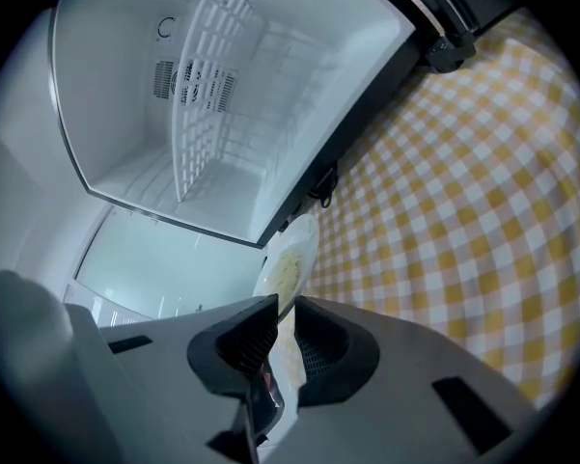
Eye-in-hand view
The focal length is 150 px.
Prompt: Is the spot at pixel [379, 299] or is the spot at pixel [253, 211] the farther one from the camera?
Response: The spot at pixel [253, 211]

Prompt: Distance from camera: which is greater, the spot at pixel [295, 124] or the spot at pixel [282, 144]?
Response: The spot at pixel [282, 144]

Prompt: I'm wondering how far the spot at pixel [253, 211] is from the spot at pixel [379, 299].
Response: 28.9 cm

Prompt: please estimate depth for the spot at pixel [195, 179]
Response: 28.3 cm

